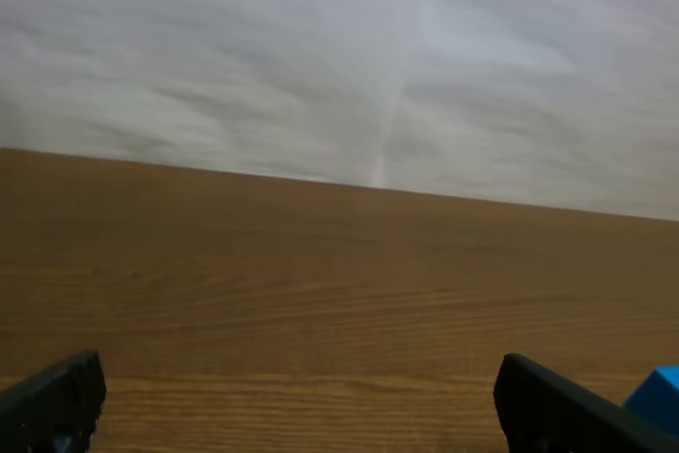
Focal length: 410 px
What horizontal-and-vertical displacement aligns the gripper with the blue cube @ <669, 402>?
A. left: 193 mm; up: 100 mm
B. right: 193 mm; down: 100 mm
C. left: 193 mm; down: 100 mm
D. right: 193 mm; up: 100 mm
B
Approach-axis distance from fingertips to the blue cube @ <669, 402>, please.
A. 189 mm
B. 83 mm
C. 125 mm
B
